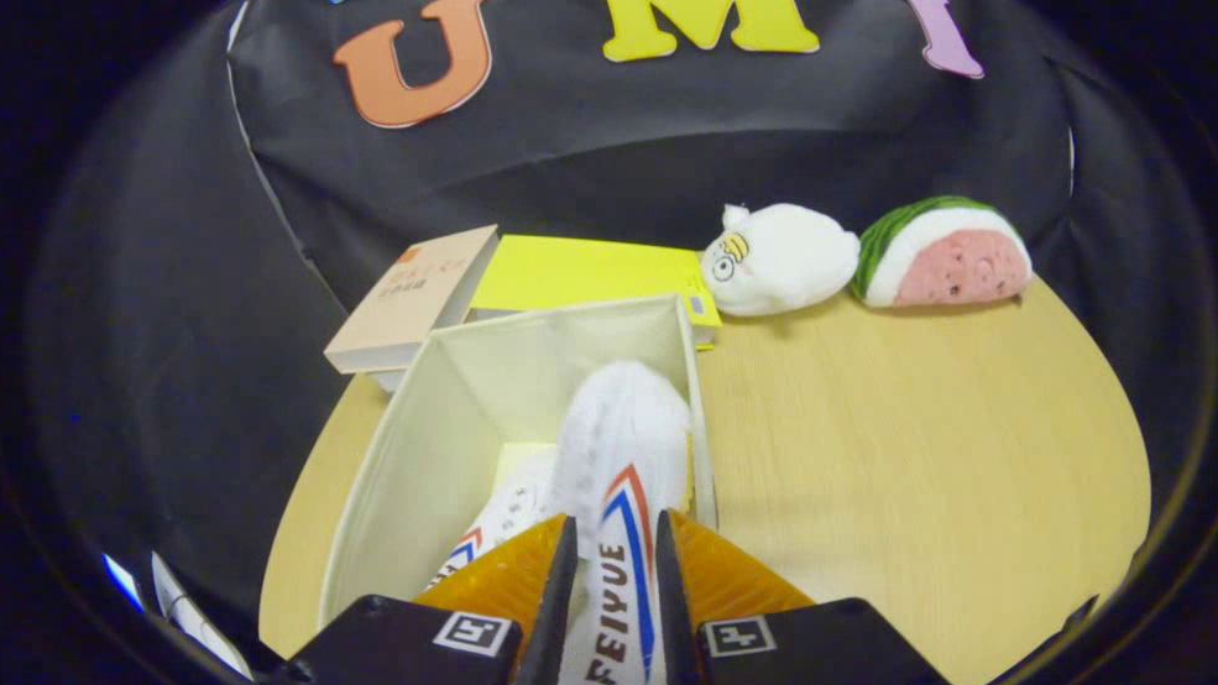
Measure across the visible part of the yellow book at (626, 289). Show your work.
True size ≈ 26.1 cm
Endpoints: (485, 271), (712, 301)
Size in pixels = √((712 − 485)² + (301 − 271)²) = 229 px
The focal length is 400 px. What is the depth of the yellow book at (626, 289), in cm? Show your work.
Depth = focal length × true size ÷ size in pixels = 400 × 26.1 ÷ 229 = 45.6 cm
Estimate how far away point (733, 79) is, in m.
0.449
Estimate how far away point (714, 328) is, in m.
0.408
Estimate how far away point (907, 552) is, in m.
0.211
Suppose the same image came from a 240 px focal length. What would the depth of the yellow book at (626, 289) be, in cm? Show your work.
Depth = focal length × true size ÷ size in pixels = 240 × 26.1 ÷ 229 = 27.4 cm
